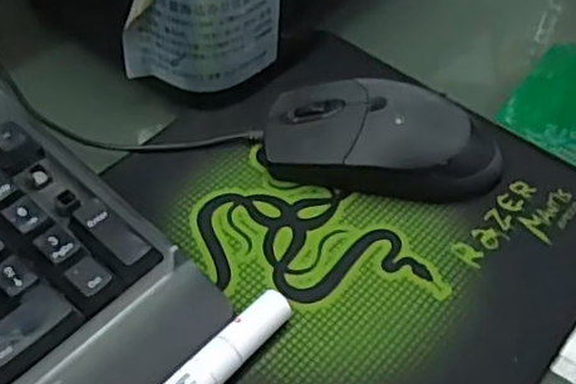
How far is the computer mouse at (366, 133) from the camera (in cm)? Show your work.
Edges: (264, 122), (502, 158)
True size ≈ 11.4 cm
Apparent size = sqrt((502 - 264)^2 + (158 - 122)^2) = 241 px
Focal length ≈ 720 px
Distance from the camera = focal length * true size / apparent size = 720 * 11.4 / 241 = 34.1 cm
